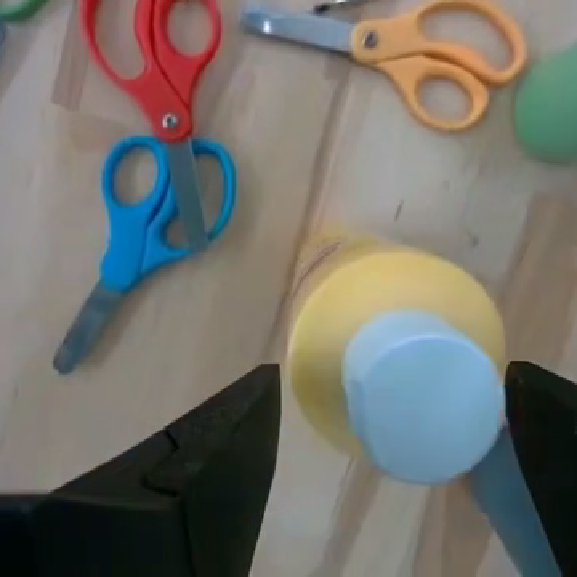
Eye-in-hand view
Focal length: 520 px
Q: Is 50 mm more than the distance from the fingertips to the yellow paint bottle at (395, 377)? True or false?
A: True.
